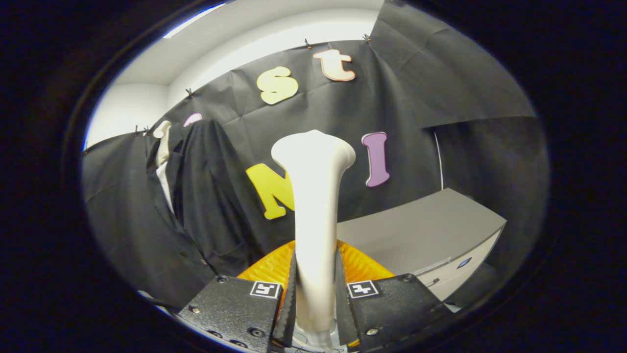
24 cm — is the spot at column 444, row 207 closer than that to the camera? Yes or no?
No.
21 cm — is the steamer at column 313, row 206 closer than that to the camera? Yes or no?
Yes.
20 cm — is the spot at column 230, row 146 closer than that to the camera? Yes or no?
No.
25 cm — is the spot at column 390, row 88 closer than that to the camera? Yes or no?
No.
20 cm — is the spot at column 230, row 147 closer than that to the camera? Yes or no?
No.
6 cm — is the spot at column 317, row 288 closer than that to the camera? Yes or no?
No.
